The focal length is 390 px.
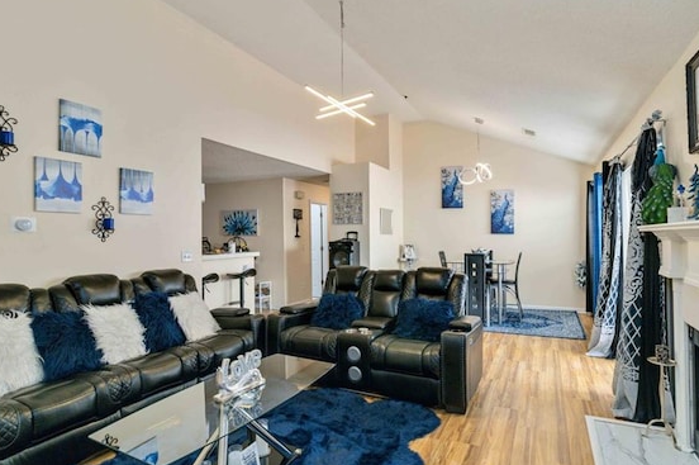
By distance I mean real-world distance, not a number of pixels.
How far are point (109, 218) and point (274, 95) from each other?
2.99 meters

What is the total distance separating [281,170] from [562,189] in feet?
16.9

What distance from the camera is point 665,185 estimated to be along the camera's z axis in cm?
251

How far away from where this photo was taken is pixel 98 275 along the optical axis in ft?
10.9

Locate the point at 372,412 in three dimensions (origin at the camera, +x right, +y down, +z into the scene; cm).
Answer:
(19, 142, 305)

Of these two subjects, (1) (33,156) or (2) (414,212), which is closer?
(1) (33,156)

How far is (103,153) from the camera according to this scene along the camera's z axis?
3.64 m

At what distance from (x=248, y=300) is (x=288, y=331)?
2.29 m

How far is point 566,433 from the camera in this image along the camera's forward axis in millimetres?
2678

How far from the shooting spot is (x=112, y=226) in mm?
3678

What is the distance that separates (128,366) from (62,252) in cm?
125

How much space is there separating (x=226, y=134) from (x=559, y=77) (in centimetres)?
375

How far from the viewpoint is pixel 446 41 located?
3.55m

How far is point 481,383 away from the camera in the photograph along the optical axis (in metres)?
3.68

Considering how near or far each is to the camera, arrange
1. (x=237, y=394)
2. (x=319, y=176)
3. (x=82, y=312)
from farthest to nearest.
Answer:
(x=319, y=176) → (x=82, y=312) → (x=237, y=394)

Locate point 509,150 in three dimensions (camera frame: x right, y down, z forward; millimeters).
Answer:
(3150, -1612, 7396)

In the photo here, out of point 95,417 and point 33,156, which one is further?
point 33,156

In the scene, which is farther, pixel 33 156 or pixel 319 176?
pixel 319 176

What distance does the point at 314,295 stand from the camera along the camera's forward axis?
8.39m

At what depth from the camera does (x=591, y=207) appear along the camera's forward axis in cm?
601

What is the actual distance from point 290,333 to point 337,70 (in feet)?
12.4

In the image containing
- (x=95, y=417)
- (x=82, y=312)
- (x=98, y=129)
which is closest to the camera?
(x=95, y=417)

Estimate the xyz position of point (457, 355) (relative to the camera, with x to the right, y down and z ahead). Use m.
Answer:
(0.85, 0.96, 2.98)
